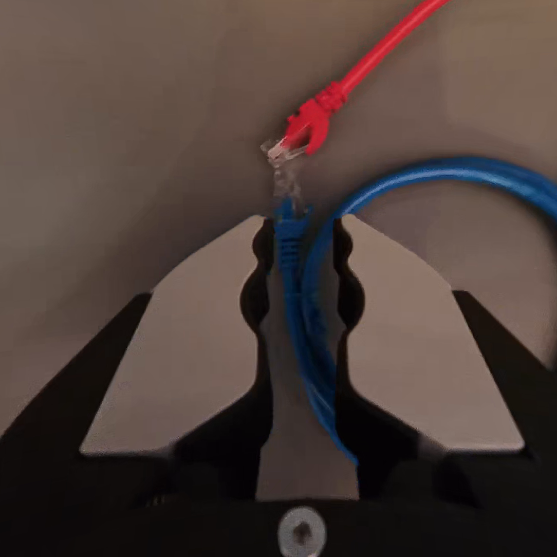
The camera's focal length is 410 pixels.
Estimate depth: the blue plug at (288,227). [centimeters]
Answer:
Close to 15.5 cm.
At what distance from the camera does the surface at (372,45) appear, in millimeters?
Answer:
164 mm.
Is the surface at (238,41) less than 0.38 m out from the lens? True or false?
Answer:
true
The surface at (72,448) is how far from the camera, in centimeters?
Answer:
6.8 cm or so.
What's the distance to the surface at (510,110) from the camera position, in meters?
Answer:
About 0.150 m from the camera.
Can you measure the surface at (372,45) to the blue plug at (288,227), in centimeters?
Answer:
approx 8.7 cm
